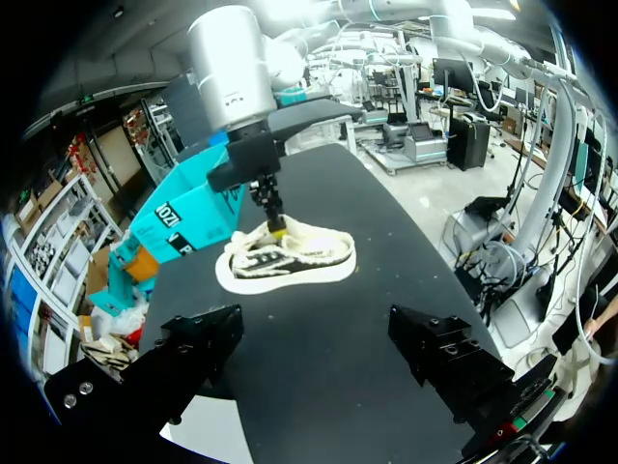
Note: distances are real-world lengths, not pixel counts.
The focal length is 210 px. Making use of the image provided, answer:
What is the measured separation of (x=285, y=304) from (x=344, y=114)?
52.01 inches

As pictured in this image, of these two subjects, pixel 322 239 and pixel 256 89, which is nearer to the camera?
pixel 256 89

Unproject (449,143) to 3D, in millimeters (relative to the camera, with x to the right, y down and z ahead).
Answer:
(1464, -1022, 1693)

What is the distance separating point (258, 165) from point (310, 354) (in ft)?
0.89

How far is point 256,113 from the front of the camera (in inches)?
8.16

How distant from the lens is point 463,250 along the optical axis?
34.15 inches

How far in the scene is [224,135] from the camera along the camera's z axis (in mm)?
1316

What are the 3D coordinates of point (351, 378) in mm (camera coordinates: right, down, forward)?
(49, 187, 222)

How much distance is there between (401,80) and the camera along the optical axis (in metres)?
1.56

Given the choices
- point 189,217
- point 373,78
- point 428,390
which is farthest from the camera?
point 373,78

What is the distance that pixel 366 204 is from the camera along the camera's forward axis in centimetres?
46.0

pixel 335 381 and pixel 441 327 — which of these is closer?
pixel 441 327

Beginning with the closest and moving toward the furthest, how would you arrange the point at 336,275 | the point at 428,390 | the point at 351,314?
the point at 428,390 → the point at 351,314 → the point at 336,275

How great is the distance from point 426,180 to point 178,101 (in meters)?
2.36

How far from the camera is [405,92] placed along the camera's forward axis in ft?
5.37

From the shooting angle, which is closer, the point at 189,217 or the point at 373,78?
the point at 189,217

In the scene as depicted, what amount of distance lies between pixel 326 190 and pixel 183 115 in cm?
165.1

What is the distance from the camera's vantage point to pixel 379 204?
45.0 cm

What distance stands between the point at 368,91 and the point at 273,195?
161.03 inches

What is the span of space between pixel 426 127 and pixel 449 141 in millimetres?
349

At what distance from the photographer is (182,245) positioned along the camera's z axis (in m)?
0.46

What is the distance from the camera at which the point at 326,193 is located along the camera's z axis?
52.3cm

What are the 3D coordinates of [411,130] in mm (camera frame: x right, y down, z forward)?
(938, -1039, 1617)
